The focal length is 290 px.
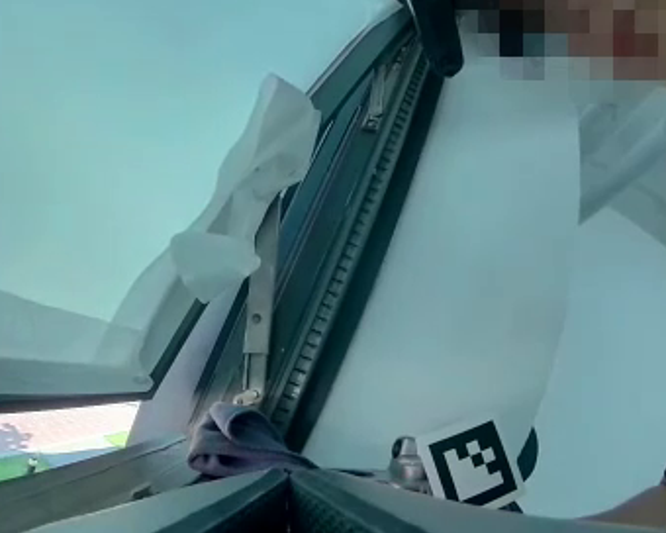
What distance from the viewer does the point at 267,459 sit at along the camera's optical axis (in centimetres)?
19.8

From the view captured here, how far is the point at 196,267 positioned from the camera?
263mm

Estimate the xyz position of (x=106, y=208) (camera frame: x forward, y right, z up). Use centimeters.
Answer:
(20.3, -18.2, 5.5)

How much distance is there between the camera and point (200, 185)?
29.4 centimetres

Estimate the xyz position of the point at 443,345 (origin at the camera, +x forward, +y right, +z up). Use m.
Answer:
(0.343, 0.135, -0.091)

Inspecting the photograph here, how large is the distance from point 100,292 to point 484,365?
0.423 meters

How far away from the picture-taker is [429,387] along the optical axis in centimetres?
32.6

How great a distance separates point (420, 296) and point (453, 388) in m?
0.118

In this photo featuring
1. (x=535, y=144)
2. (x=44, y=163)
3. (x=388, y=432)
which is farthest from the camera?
(x=535, y=144)

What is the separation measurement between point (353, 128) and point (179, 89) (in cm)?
25.9

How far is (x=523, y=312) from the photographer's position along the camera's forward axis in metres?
0.349

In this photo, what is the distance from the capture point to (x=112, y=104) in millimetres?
173

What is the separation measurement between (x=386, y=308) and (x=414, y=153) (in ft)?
0.744

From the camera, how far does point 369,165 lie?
1.210 ft

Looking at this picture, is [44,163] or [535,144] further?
[535,144]

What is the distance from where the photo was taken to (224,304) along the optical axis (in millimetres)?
369

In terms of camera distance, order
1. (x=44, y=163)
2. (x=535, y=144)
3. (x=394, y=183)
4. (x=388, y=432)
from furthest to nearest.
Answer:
(x=535, y=144) > (x=394, y=183) > (x=388, y=432) > (x=44, y=163)

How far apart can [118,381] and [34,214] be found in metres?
0.193

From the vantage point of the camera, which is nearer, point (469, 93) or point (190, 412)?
point (190, 412)

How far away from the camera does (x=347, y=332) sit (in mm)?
351

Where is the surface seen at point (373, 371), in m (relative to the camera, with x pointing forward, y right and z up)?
(0.340, 0.050, -0.124)

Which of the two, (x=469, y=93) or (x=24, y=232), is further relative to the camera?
(x=469, y=93)

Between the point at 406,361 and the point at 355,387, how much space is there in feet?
0.224
